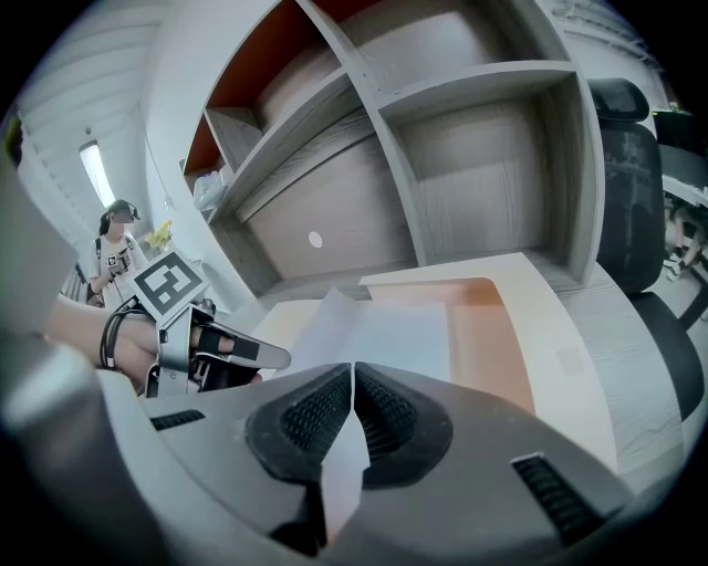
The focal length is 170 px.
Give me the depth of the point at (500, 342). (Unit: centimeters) 14.6 cm
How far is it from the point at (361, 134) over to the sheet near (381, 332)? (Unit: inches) 14.0 in
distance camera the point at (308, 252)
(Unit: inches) 20.6 in
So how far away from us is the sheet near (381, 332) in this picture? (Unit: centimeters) 24.4 cm
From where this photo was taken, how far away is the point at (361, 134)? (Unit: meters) 0.254 m
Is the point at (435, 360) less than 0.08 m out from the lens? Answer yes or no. no
